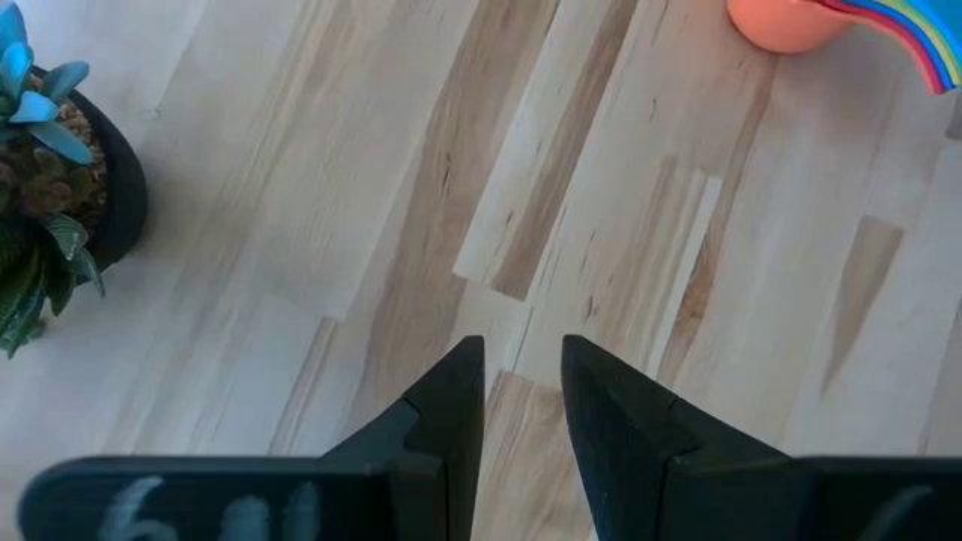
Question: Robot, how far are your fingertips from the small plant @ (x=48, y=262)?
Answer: About 18.5 centimetres straight-line.

